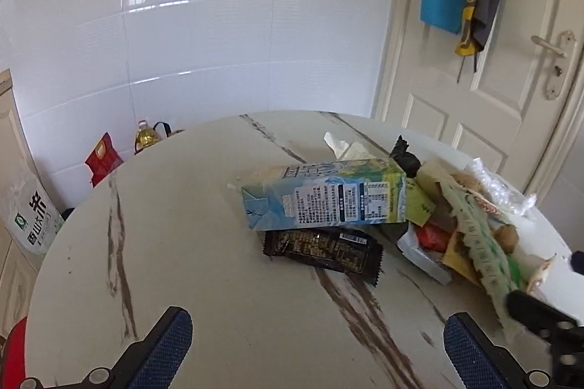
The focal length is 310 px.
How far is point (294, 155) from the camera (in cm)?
43.1
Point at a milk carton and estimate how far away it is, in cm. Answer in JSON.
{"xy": [325, 199], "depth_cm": 27.6}
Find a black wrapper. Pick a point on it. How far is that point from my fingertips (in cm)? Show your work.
Where the fingertips would meet: pixel (317, 305), depth ~ 13.1 cm
Black wrapper: pixel (322, 249), depth ~ 28.7 cm
Forward = object depth - fingertip depth = 28.7 - 13.1 = 15.6 cm
Right of the fingertips ~ 0.4 cm
Down from the fingertips ~ -1.2 cm
Straight-line distance = sqrt(forward**2 + right**2 + down**2) = sqrt(15.6**2 + 0.4**2 + (-1.2)**2) = 15.7 cm
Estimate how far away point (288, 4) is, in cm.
104.8
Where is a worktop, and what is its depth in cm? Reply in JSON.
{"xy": [266, 373], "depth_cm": 21.4}
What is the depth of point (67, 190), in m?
1.082
